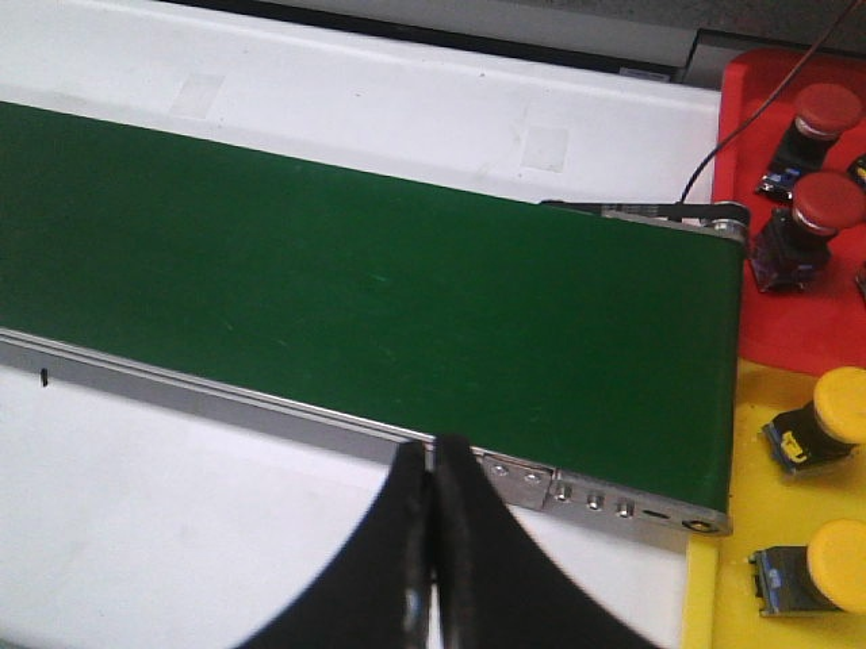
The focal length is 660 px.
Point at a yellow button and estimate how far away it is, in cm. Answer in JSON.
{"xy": [836, 546], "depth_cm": 27.8}
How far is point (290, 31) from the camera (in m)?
0.567
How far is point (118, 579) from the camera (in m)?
0.359
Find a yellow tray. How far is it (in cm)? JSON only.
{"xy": [777, 510], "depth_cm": 35.9}
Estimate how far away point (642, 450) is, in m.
0.311
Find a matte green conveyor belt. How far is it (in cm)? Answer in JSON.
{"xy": [551, 334], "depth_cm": 34.2}
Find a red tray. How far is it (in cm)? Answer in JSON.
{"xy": [809, 331], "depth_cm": 40.9}
